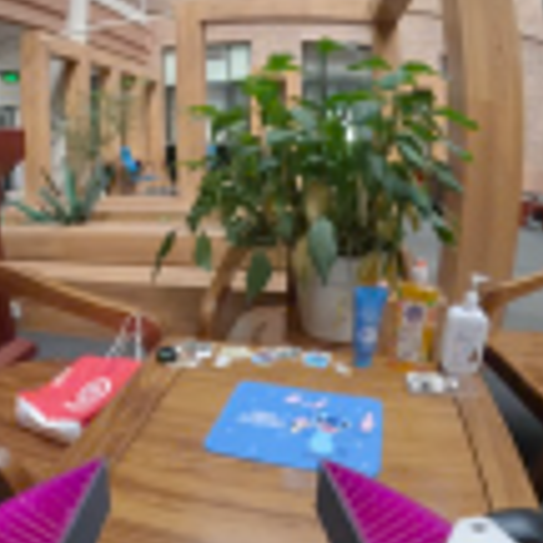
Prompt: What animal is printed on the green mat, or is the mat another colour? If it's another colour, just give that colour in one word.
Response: Blue

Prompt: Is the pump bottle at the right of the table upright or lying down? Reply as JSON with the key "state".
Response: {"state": "upright"}

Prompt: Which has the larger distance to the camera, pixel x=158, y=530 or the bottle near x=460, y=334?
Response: the bottle near x=460, y=334

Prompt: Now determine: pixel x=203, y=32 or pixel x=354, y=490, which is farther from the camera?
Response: pixel x=203, y=32

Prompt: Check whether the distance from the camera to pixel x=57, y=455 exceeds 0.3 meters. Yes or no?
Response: yes

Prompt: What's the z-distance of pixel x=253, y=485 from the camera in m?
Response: 0.523 meters

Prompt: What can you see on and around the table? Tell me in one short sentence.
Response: There's a mat, a pouch, a few bottles, a tube, some small items in a row and a big potted plant.

